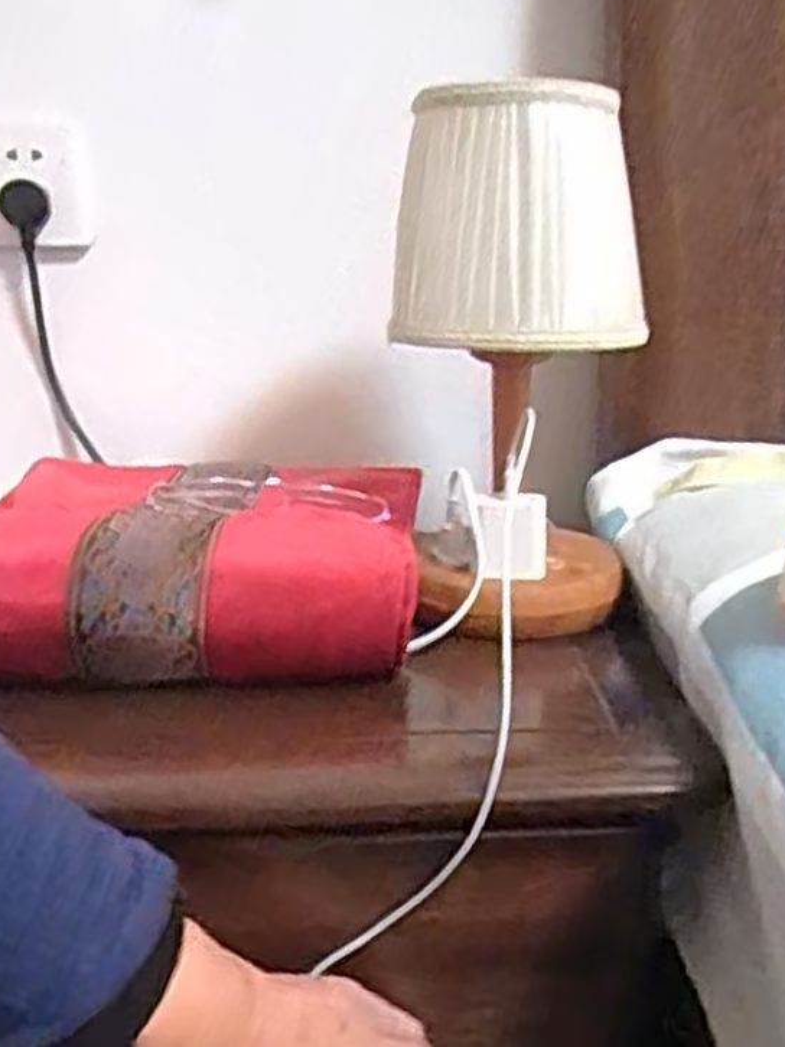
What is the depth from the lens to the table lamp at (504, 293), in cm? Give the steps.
Opposite edges: (474, 82), (497, 491)
True span across the line of sight ≈ 24.0 cm
Apparent span = √((497 - 474)² + (491 - 82)²) = 410 px
Focal length ≈ 1070 px
Depth = focal length · true span / apparent span = 1070 · 24.0 / 410 = 62.6 cm
